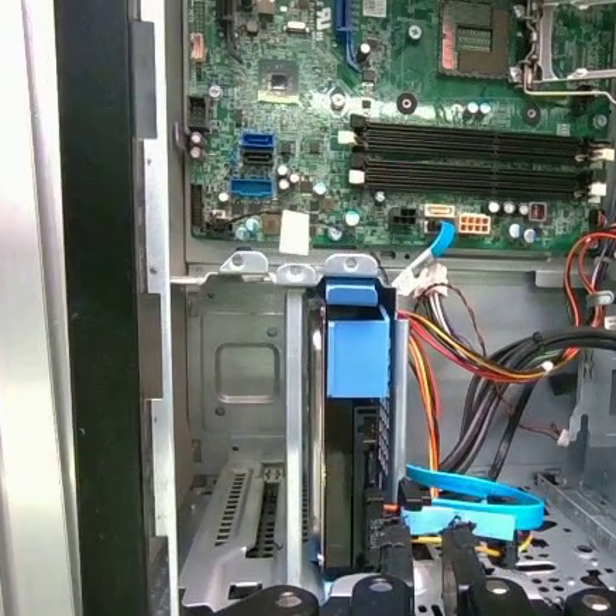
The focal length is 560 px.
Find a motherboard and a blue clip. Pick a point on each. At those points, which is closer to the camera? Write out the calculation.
Motherboard: at (353, 123), depth ≈ 30.8 cm
Blue clip: at (496, 520), depth ≈ 18.2 cm
Compare the depths: 18.2 < 30.8
Answer: blue clip
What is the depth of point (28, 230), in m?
0.32
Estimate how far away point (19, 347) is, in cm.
32.3
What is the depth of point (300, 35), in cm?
30.9
